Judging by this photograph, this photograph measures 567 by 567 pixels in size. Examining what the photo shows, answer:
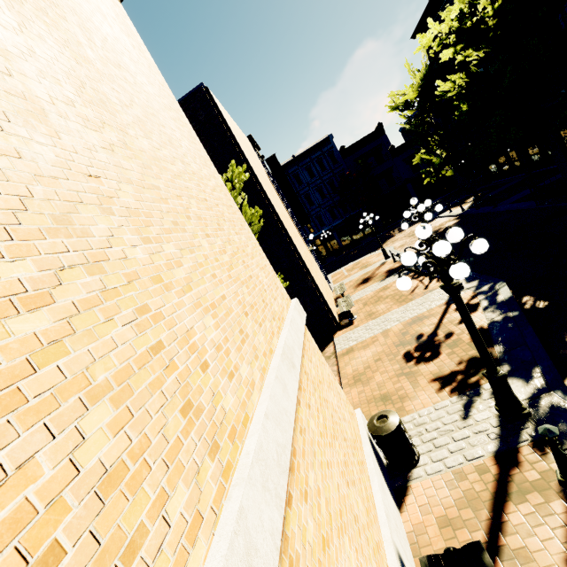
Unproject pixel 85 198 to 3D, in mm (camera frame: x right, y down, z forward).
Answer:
(-1143, -494, 1637)

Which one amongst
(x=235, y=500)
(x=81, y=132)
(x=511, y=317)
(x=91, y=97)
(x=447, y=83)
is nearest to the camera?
(x=235, y=500)

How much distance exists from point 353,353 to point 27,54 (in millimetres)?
9988

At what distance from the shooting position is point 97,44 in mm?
2928

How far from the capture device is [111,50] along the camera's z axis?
3.22m

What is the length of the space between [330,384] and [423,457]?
2.13 m

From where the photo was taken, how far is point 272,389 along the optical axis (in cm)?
241

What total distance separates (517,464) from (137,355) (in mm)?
5569

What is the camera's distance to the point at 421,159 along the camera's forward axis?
2303 centimetres

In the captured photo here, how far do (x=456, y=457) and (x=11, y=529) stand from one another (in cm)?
586

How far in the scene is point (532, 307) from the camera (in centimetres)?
747

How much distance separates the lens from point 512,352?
20.4 feet

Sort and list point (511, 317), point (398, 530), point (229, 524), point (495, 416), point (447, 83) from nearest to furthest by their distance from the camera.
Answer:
point (229, 524) < point (398, 530) < point (495, 416) < point (511, 317) < point (447, 83)

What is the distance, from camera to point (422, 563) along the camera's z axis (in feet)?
10.7

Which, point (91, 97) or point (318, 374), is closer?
point (91, 97)

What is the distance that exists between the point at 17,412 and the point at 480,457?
5932mm

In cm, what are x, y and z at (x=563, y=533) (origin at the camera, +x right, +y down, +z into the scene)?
(328, 293, 332)

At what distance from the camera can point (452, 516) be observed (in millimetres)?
4043

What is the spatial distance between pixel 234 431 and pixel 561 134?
1030 inches

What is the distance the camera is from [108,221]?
1721mm

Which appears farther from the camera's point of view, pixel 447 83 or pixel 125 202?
pixel 447 83

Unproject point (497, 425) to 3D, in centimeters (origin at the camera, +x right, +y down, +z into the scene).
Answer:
(369, 245, 489)

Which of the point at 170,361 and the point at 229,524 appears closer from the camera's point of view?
the point at 229,524
